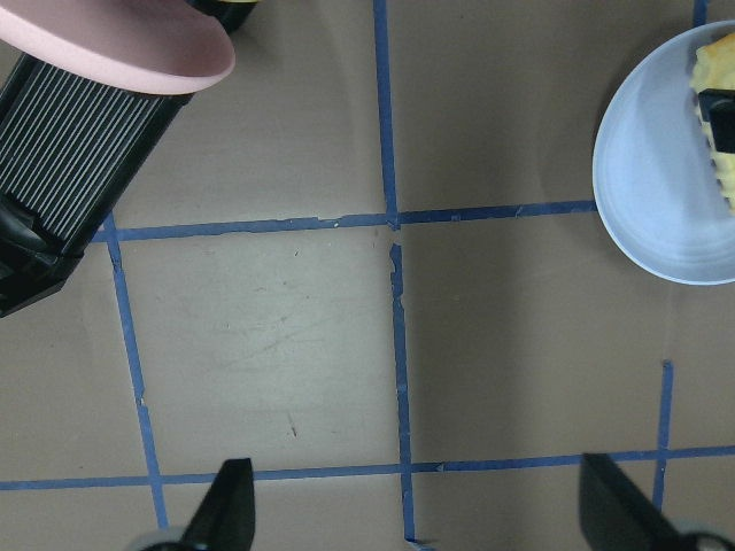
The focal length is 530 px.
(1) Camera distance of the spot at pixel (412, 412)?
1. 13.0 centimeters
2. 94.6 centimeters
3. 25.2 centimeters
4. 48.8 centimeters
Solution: 4
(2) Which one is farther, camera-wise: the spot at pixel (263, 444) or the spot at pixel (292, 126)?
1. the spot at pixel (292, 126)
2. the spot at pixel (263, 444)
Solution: 2
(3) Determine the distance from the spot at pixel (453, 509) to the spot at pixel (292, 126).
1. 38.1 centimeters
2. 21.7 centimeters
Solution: 1
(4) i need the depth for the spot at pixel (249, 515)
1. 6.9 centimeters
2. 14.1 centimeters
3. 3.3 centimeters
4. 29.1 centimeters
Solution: 2
